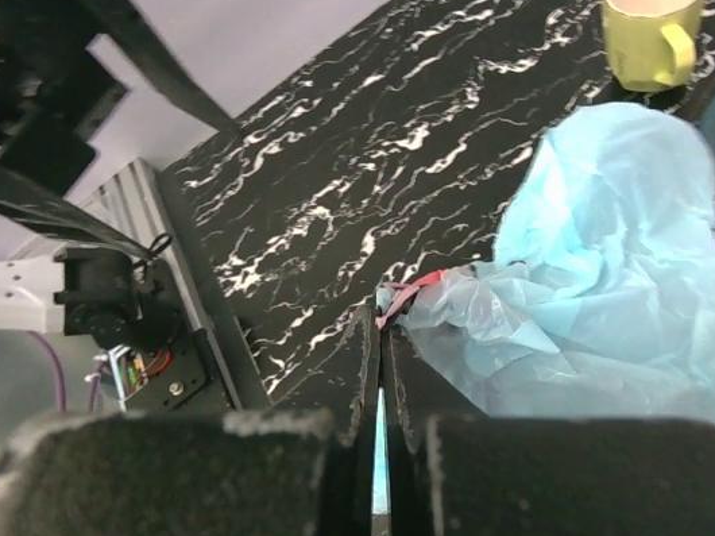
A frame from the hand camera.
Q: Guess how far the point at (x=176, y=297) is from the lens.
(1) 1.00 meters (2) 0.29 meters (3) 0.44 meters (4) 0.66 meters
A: (4)
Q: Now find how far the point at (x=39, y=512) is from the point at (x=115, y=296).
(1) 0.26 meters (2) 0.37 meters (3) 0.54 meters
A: (3)
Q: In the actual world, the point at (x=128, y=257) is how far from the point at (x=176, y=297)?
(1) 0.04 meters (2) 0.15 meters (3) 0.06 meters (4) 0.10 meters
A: (4)
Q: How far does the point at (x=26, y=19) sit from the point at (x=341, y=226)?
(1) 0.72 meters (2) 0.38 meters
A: (2)
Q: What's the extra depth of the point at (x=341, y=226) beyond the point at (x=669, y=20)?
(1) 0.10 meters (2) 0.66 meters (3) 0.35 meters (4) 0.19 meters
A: (4)
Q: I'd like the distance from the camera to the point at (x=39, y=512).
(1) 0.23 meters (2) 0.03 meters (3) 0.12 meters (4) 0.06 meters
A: (2)
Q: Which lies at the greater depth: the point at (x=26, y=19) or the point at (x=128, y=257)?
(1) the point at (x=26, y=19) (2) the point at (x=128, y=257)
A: (2)
